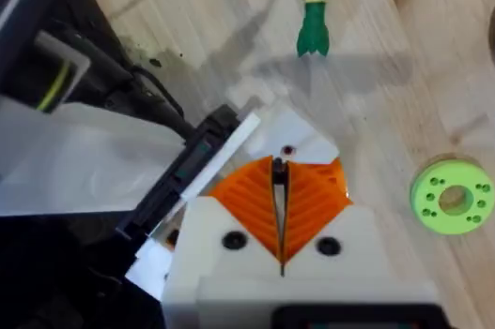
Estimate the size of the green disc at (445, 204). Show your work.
Physical size ≈ 8.6 cm
Opposite edges: (425, 224), (481, 169)
Size in the image = √((481 - 425)² + (224 - 169)²) = 78 px
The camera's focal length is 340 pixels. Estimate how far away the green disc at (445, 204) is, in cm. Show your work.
Depth = focal length · physical size / size in the image = 340 · 8.6 / 78 = 37.5 cm
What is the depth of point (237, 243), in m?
0.139
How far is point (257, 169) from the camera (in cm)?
17.9
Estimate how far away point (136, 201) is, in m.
0.215
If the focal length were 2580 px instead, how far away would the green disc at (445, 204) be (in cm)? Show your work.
Depth = focal length · physical size / size in the image = 2580 · 8.6 / 78 = 284.5 cm
